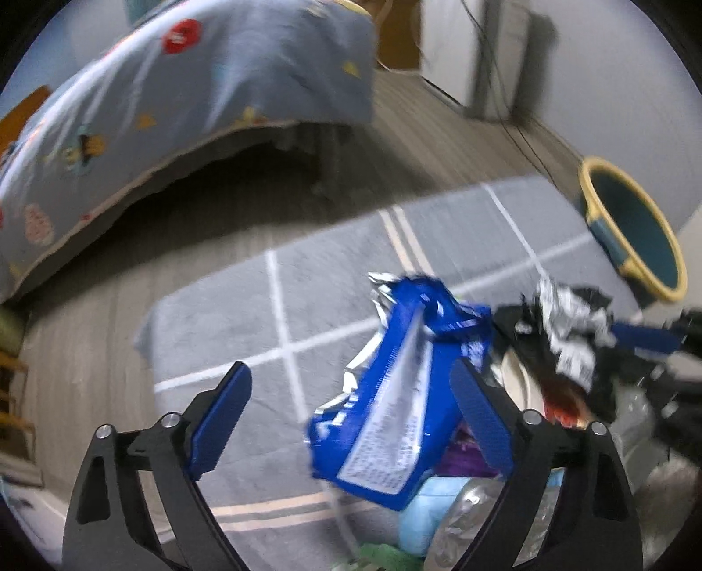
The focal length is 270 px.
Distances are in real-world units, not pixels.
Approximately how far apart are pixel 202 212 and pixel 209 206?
0.087ft

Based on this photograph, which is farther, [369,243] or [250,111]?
[250,111]

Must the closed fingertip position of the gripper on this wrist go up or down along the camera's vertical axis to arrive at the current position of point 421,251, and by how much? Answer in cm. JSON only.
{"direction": "up", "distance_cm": 7.0}

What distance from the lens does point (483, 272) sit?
224 mm

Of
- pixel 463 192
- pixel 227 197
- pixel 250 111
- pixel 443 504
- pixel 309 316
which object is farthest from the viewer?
pixel 227 197

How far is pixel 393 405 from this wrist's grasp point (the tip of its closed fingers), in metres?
0.034

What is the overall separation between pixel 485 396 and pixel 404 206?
22.2cm

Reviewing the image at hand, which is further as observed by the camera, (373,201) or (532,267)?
(373,201)

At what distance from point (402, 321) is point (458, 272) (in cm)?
10.0

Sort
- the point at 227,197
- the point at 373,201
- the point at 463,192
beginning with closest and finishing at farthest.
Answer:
the point at 463,192
the point at 373,201
the point at 227,197

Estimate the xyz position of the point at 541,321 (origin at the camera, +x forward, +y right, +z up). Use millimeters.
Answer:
(140, 121, -20)

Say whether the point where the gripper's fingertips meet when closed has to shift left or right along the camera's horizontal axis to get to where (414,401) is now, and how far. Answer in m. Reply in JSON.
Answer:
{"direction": "right", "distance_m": 0.037}

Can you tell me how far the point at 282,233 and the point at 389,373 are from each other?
48.3cm

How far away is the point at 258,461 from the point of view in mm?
163

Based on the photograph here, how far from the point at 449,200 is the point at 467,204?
2.0 cm

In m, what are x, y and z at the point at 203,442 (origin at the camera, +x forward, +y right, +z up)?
(0.062, -0.044, -0.045)

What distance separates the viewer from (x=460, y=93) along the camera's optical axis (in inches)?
28.63

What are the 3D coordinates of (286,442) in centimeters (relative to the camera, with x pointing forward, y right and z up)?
(17.1, -4.8, -11.1)

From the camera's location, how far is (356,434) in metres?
0.124

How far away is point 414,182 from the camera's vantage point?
0.610 meters

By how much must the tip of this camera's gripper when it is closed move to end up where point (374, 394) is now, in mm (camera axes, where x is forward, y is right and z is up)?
(4, 12, -20)

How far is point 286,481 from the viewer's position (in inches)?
6.16

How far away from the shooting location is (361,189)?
0.607 meters

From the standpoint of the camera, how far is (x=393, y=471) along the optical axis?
0.118m

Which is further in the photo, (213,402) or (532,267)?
(532,267)

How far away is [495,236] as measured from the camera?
240 millimetres

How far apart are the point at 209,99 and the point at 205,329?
1.386ft
